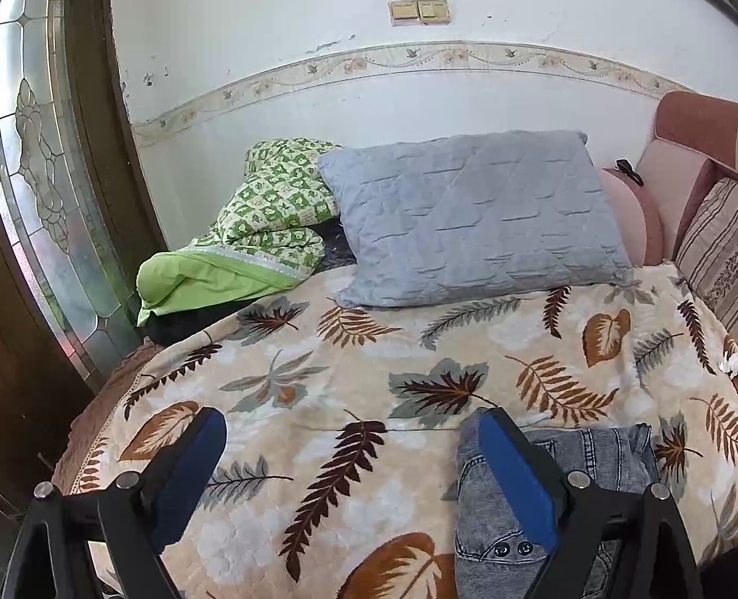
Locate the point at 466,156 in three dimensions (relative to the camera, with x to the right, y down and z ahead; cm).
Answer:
(21.2, -30.9, 64.6)

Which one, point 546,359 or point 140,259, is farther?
point 140,259

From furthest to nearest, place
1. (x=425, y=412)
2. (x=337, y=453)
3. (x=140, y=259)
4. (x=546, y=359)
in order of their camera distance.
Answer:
(x=140, y=259)
(x=546, y=359)
(x=425, y=412)
(x=337, y=453)

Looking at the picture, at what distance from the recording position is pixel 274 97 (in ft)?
2.912

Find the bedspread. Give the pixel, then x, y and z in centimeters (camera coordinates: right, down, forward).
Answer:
(352, 369), at (-2.6, 10.9, 50.8)

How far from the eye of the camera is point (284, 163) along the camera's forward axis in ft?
2.629

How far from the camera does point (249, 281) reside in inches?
26.01

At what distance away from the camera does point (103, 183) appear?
787 millimetres

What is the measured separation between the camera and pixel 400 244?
63.0cm

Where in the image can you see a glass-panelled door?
[39, 192]

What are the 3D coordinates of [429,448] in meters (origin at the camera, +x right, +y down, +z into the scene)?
(0.075, 0.179, 0.366)

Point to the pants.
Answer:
(503, 531)

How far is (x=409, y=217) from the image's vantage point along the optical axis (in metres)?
0.644

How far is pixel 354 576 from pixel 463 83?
44.09 inches

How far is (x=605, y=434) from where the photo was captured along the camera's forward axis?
268 millimetres

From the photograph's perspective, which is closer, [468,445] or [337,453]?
[468,445]

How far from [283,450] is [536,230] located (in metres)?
0.599

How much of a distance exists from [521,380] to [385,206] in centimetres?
42.0

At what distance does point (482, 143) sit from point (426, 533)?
72.0cm

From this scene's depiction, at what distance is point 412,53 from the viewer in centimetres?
78.1
